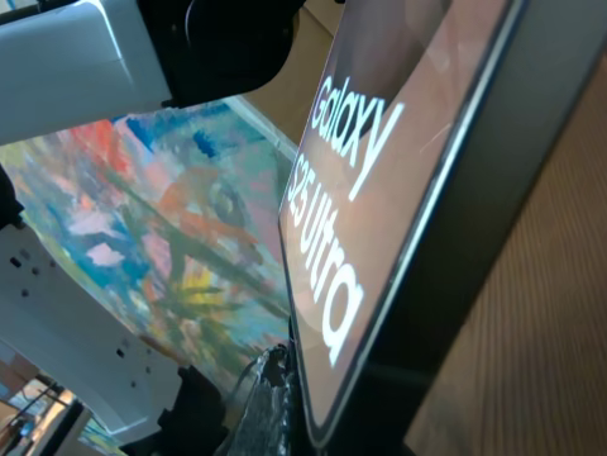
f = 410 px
(1) For my depth test, please say which of the spot at column 564, row 435 and the spot at column 247, row 184 is the farther object.
Solution: The spot at column 247, row 184 is further.
(2) The spot at column 95, row 413 — depth?
Solution: Estimated at 12.6 inches.
(3) What depth would a depth sensor at the camera report for the spot at column 267, row 300?
Solution: I'd say 46.2 inches.
(4) Would you say the spot at column 276, row 176 or the spot at column 51, row 329 is farther from the camera?
Solution: The spot at column 276, row 176 is further.
(5) What distance is the spot at column 226, row 241 from the camera at?
Solution: Close to 41.9 inches.
(6) Estimate the true distance between the spot at column 51, row 329 and the spot at column 276, row 176.
Solution: About 25.3 inches, straight-line.
